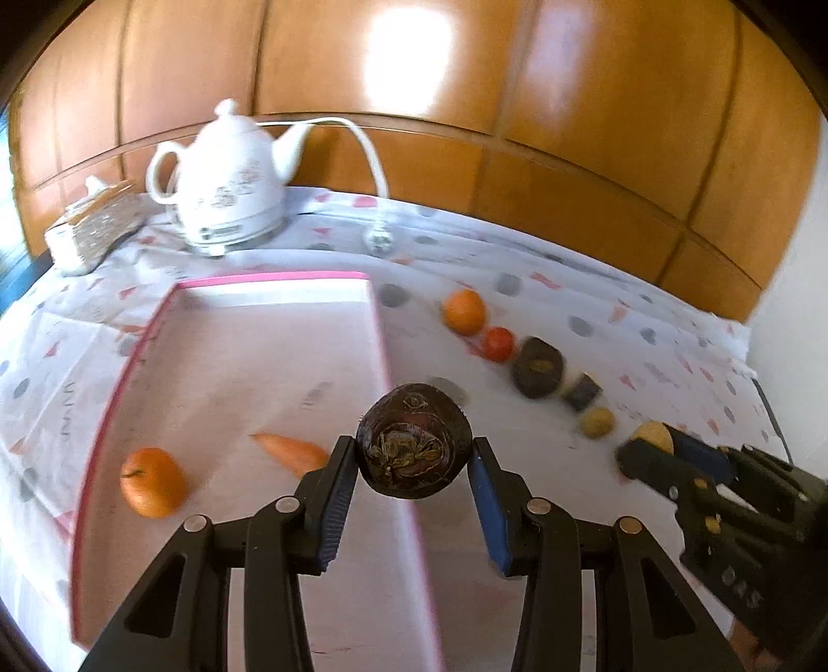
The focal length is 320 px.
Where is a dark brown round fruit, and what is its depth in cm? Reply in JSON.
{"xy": [414, 447], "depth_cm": 10.5}
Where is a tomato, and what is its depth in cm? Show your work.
Location: (498, 343)
Endpoints: (493, 362), (502, 327)
Size in pixels = √((502 - 493)² + (362 - 327)²) = 36 px
Real size ≈ 3.1 cm
Depth = focal length × real size / size in pixels = 320 × 3.1 / 36 = 27.6 cm
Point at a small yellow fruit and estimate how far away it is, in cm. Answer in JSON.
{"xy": [597, 422], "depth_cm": 21.7}
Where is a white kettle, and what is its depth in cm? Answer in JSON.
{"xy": [227, 181], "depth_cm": 27.0}
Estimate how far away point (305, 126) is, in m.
0.295
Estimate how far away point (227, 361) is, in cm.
21.0
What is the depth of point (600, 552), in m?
0.058
